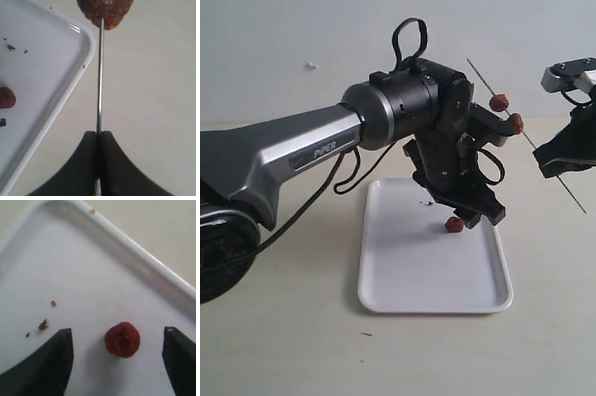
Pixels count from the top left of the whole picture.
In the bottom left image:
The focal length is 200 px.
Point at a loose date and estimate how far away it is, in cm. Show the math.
Pixel: (122, 339)
Edges: (110, 353), (135, 328)
Apparent span = sqrt((135 - 110)^2 + (353 - 328)^2) = 35 px
Physical span: about 2.4 cm
Distance from the camera = focal length * physical span / apparent span = 200 * 2.4 / 35 = 13.7 cm
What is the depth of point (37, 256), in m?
0.161
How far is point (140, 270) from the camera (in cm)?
15.4
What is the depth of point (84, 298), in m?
0.158
